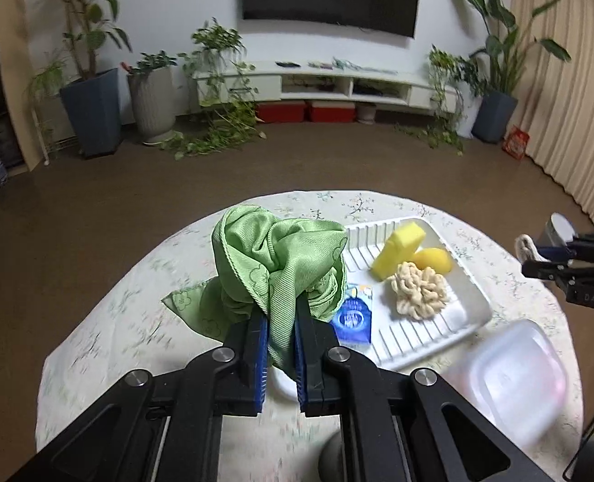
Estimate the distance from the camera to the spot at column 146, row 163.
About 1.40m
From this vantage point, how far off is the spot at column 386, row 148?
About 1.70m
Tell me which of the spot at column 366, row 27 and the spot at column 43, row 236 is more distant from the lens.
The spot at column 366, row 27
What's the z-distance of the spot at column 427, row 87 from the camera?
About 1.73m
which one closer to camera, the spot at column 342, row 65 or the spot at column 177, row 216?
The spot at column 177, row 216
